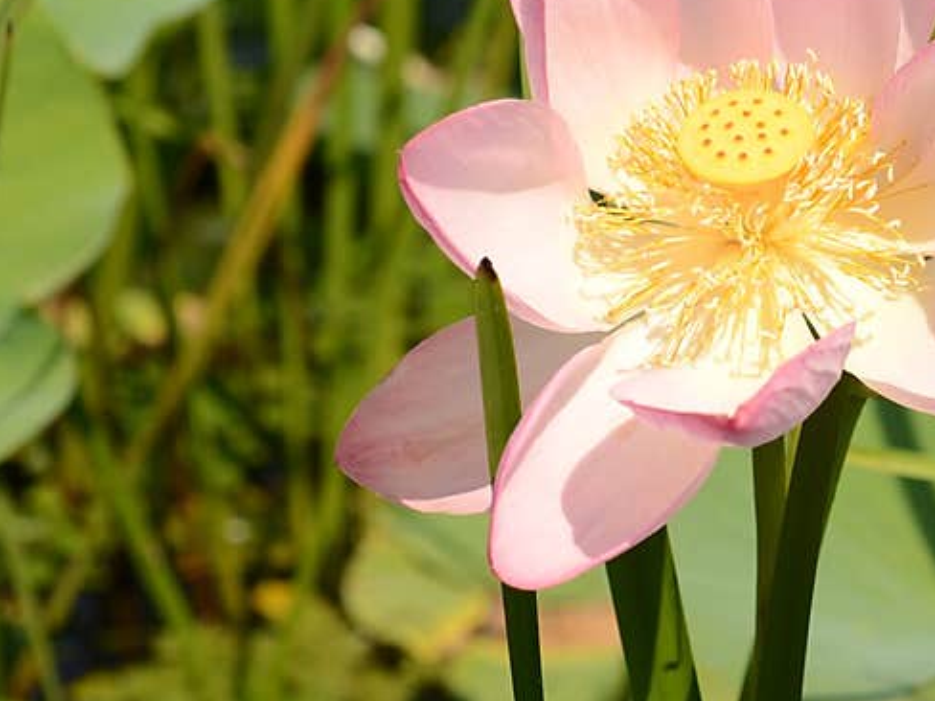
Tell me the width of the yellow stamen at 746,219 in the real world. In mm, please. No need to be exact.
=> 67 mm
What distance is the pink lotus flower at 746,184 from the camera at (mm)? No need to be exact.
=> 584 mm
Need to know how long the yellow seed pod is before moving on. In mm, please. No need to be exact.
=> 28 mm
